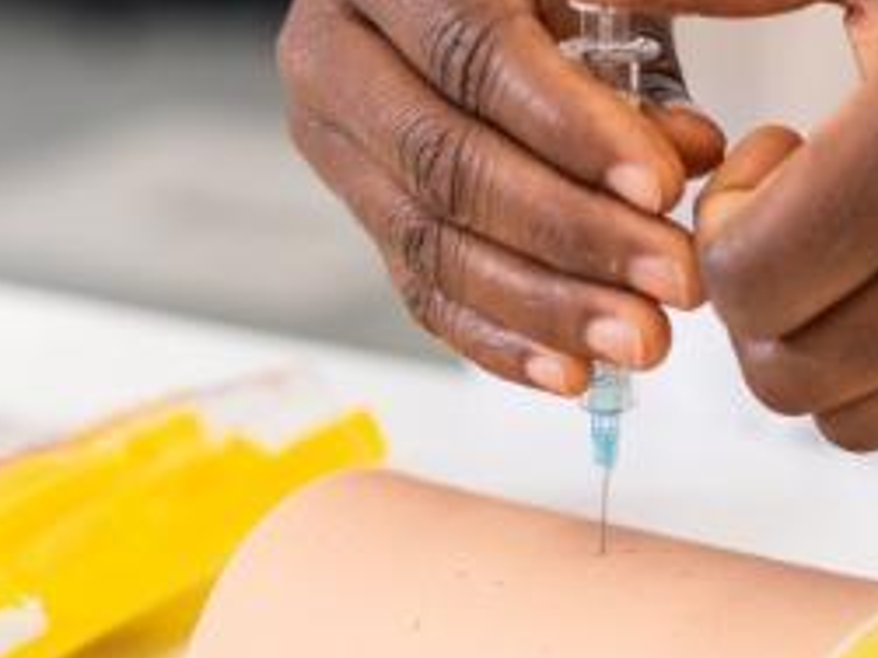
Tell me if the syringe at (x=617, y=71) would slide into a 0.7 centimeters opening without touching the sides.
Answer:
no
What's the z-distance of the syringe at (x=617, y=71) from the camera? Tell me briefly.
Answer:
The distance between the lens and the syringe at (x=617, y=71) is 77.8 centimeters.
